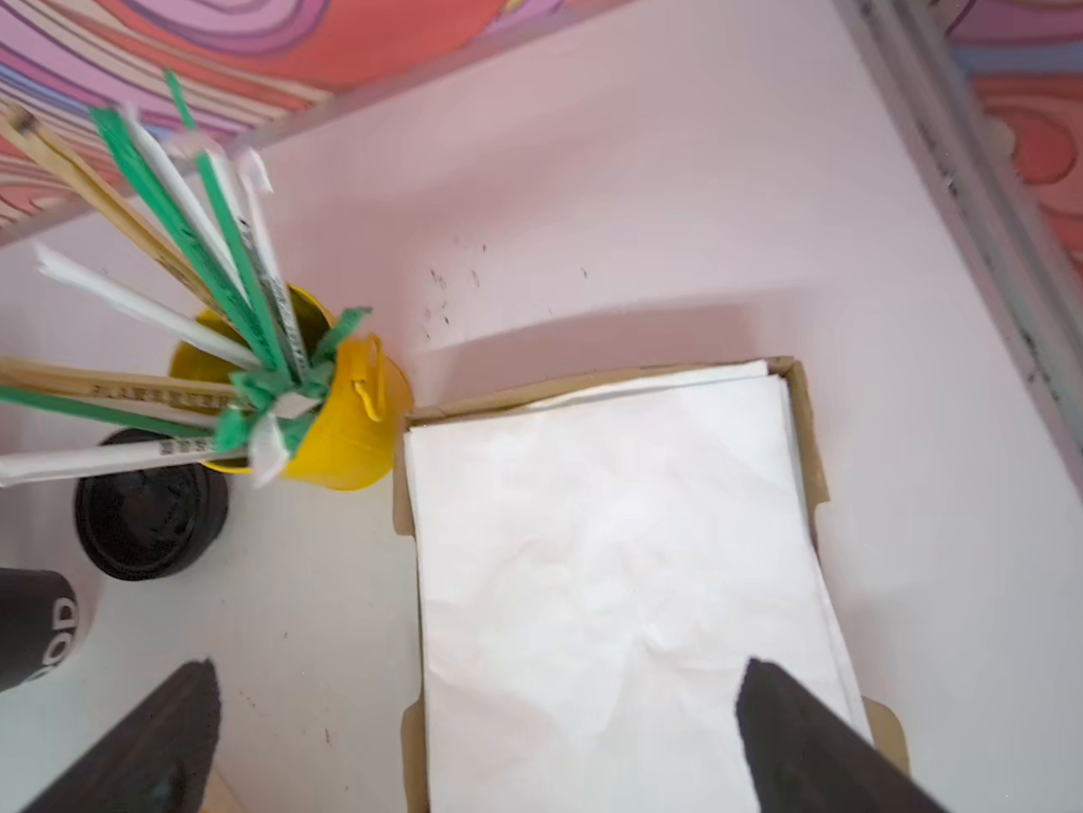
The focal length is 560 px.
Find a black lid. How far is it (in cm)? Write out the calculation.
Location: (147, 516)
Endpoints: (77, 533), (226, 513)
Size in the image = √((226 − 77)² + (533 − 513)²) = 150 px
Real size ≈ 9.8 cm
Depth = focal length × real size ÷ size in the image = 560 × 9.8 ÷ 150 = 36.6 cm
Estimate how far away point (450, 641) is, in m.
0.308
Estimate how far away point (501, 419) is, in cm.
32.6
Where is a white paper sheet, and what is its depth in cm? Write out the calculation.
Location: (617, 562)
Endpoints: (424, 643), (832, 616)
Size in the image = √((832 − 424)² + (643 − 616)²) = 409 px
Real size ≈ 20.8 cm
Depth = focal length × real size ÷ size in the image = 560 × 20.8 ÷ 409 = 28.5 cm
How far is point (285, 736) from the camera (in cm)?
35.1
